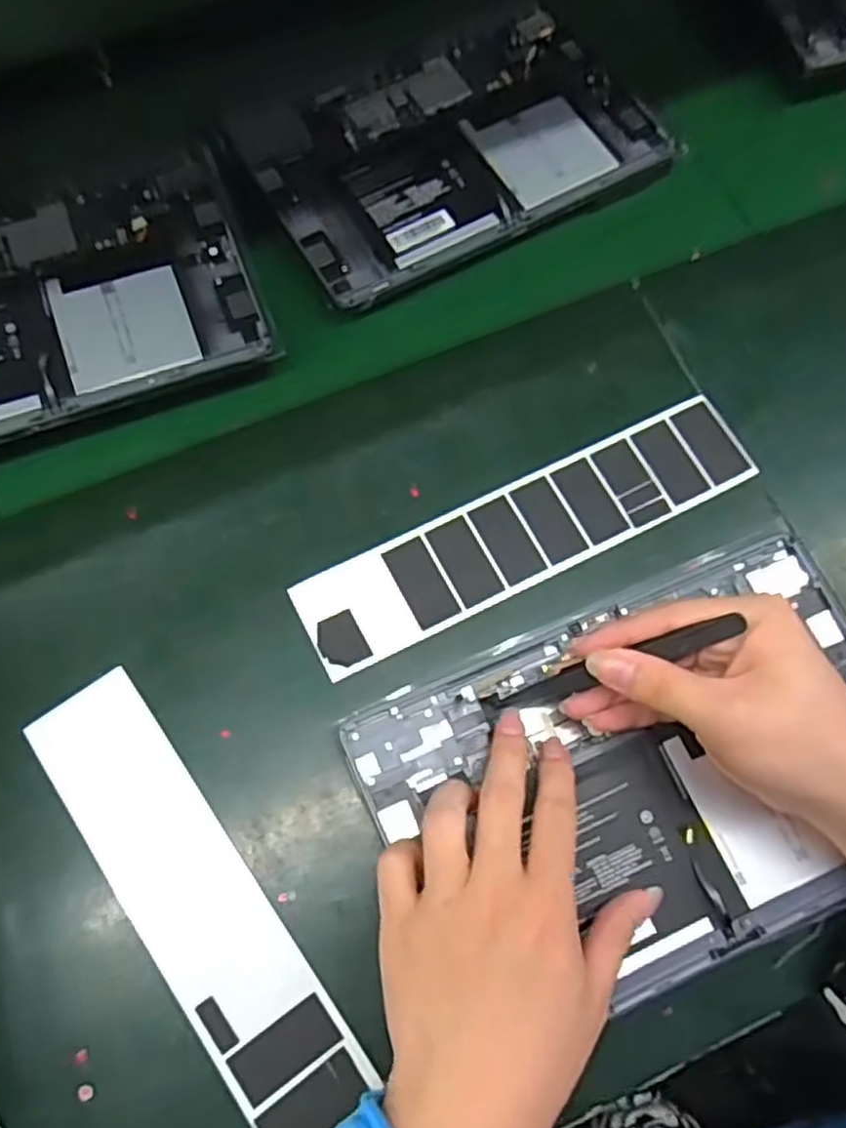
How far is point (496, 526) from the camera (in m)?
0.412
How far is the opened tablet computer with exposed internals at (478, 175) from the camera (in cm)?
48.2
